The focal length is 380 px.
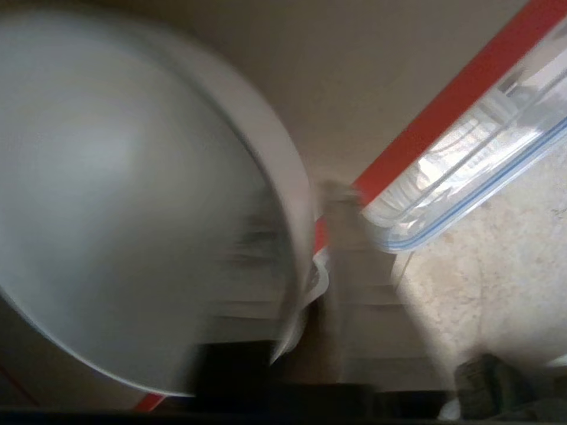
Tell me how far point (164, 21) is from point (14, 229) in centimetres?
9.3

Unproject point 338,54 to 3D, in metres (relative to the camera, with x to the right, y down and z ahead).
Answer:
(0.018, -0.051, 0.122)

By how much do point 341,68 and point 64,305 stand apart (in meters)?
0.128

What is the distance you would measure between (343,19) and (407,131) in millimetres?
41

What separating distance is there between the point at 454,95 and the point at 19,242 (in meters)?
0.152

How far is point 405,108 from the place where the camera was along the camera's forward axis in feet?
0.398

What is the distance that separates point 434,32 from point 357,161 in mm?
45

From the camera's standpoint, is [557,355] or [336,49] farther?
[557,355]

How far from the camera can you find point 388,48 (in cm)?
11.6

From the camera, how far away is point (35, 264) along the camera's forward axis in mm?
133

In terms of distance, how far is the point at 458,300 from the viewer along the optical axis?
67.3 cm

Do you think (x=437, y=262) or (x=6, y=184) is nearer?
(x=6, y=184)

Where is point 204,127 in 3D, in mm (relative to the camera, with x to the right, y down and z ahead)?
(-25, -28, 122)

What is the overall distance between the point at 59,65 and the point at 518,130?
294 millimetres

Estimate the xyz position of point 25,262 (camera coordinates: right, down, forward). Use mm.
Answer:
(-92, 18, 131)

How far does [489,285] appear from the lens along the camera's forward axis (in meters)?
0.640

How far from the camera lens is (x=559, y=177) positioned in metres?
0.543

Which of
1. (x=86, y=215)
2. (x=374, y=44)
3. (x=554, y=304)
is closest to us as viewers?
(x=374, y=44)

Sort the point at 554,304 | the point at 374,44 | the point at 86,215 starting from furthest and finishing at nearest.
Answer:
the point at 554,304 > the point at 86,215 > the point at 374,44

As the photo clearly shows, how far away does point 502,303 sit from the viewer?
64.0 cm

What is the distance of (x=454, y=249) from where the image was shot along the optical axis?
645mm

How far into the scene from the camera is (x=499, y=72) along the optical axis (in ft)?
0.354

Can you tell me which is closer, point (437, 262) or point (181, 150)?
point (181, 150)
